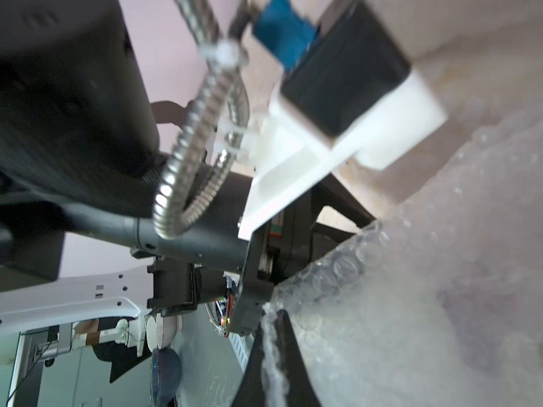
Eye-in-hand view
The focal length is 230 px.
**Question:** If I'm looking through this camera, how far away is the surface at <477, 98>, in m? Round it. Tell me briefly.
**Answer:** Around 0.16 meters.

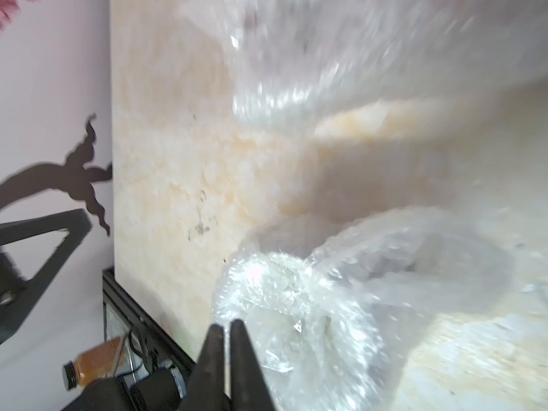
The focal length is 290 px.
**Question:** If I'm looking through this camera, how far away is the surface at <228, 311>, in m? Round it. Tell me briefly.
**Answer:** Around 0.19 meters.

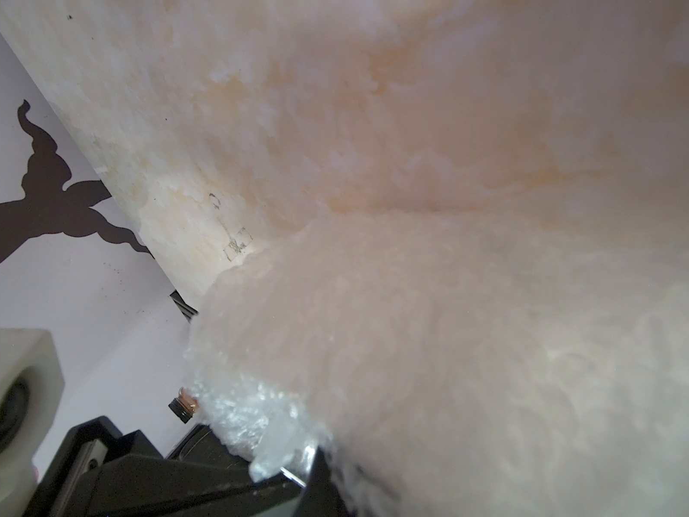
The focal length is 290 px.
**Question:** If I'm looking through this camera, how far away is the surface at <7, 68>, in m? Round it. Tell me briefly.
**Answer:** Around 0.35 meters.

